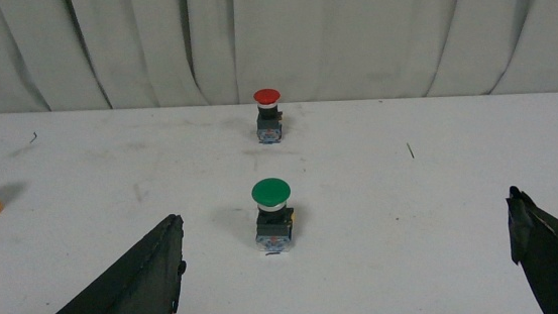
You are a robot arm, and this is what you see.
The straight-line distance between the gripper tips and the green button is 30 cm.
